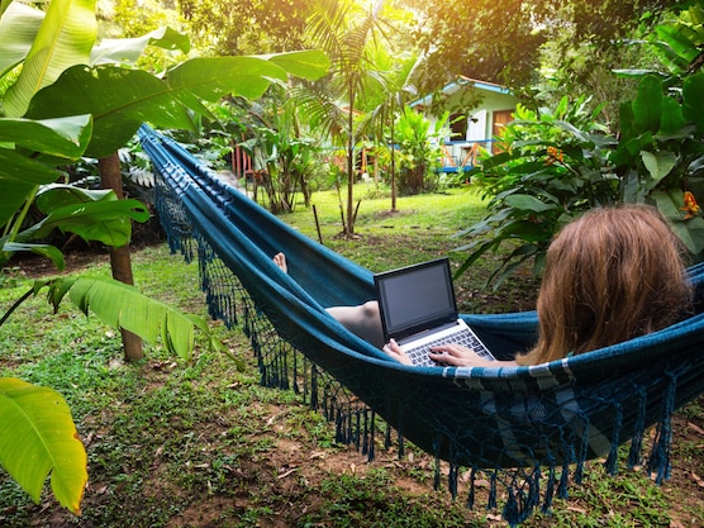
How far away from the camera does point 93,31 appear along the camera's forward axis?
1153 millimetres

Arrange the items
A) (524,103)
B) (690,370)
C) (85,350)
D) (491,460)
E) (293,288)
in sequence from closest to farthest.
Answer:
1. (690,370)
2. (491,460)
3. (293,288)
4. (85,350)
5. (524,103)

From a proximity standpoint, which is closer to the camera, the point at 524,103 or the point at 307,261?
the point at 307,261

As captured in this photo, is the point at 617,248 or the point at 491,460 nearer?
the point at 617,248

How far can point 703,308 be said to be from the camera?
2.99 feet

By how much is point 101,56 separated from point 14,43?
0.64 feet

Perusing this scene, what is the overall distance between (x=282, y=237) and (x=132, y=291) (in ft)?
2.18

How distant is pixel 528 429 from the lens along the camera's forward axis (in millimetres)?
873

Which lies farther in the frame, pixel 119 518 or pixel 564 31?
pixel 564 31

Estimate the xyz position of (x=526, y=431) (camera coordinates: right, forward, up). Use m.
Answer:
(0.30, 0.88, -0.29)

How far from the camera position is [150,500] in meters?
1.46

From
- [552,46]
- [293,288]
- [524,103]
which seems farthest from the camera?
[552,46]

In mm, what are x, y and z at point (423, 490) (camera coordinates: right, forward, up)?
(208, 1478, -657)

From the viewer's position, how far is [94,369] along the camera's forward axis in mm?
2288

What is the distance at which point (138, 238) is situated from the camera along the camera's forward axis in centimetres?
511

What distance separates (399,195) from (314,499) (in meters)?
7.31

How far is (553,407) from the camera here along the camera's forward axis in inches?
32.3

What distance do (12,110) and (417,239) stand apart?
148 inches

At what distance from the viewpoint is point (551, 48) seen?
276 inches

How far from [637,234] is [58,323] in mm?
3066

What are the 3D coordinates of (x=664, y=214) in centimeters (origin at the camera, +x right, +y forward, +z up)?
(124, 202, 20)

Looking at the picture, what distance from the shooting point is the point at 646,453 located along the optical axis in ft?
5.21

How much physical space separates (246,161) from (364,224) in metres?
3.39
